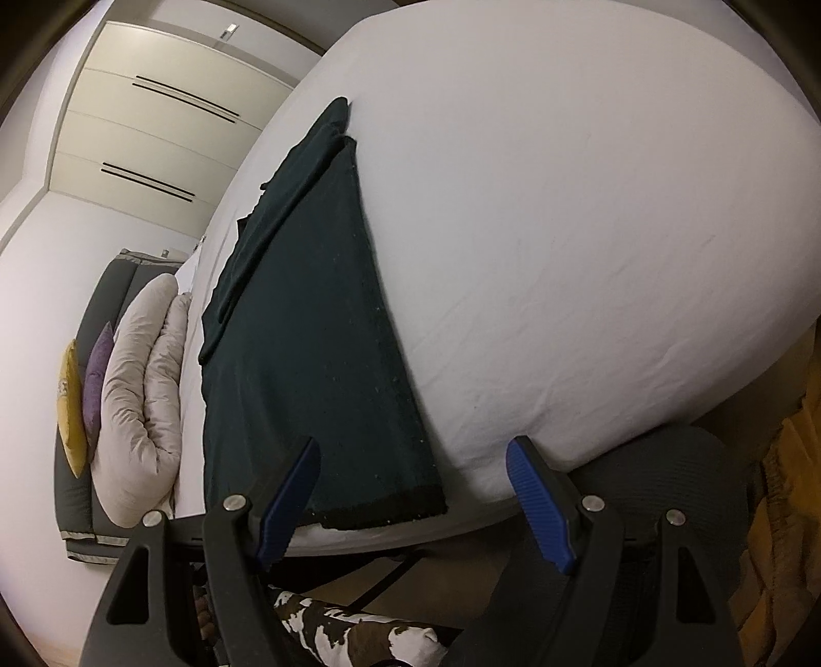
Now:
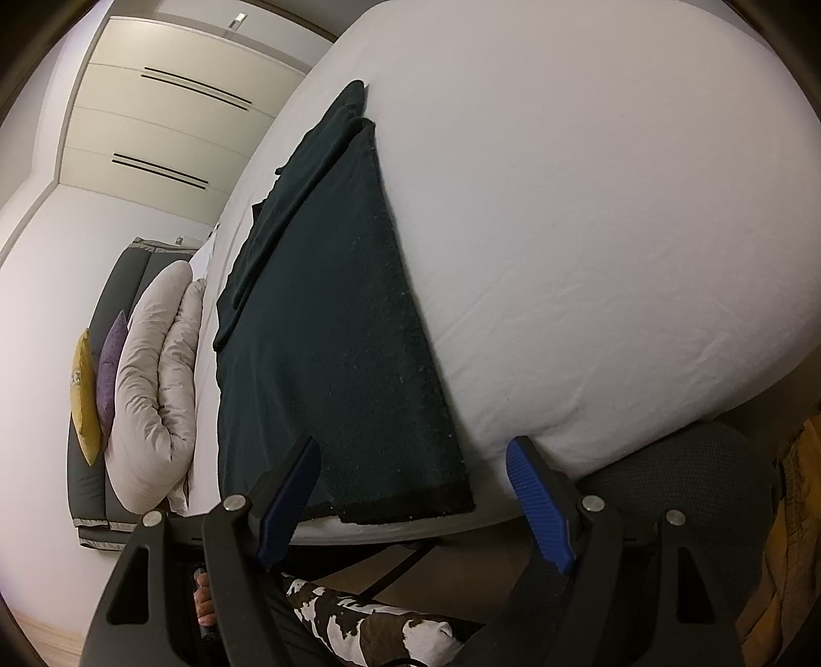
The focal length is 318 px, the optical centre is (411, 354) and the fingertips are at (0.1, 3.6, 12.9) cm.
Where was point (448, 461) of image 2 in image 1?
[421, 465]
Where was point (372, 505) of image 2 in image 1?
[352, 510]
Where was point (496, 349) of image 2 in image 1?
[465, 360]
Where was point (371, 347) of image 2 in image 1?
[348, 361]
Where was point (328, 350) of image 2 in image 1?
[309, 364]
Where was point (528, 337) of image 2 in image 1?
[495, 348]
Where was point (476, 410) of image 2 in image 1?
[446, 418]
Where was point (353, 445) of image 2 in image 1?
[332, 455]
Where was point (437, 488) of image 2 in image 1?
[412, 491]
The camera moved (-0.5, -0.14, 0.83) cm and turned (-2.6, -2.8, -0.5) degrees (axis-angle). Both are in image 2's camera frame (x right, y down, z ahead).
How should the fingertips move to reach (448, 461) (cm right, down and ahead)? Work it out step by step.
Match in image 1: (421, 465)
Lens distortion: small
With the camera's turn undone = (421, 465) rotated by (2.6, 2.8, 0.5) degrees = (435, 449)
Parallax in x = 435 - 448 = -13 px
Pixels from centre = 435 - 411 = 24 px
Depth = (focal length * move right - pixels from centre * move ahead) / parallax = (318 * (-0.5) - 24 * 0.83) / (-13) = (-159 - 19.92) / (-13) = -178.92 / (-13) = 13.8 cm
Right of the camera ≈ 1.7 cm
Down from the camera ≈ 4.9 cm
From the fingertips = (right, down, depth) - fingertips = (1.7, 4.9, 13.8) - (0.1, 3.6, 12.9) = (1.6, 1.3, 0.9) cm
If I closed now, would that point be between the fingertips? maybe
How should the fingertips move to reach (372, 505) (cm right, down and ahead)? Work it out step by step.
Match in image 1: (352, 510)
Lens distortion: too large to triangulate
Depth by eye ≈ 15.3 cm
Right of the camera ≈ -2.0 cm
Down from the camera ≈ 7.9 cm
From the fingertips = (right, down, depth) - fingertips = (-2.0, 7.9, 15.3) - (0.1, 3.6, 12.9) = (-2.1, 4.3, 2.4) cm
If I closed now, would that point be between the fingertips? no
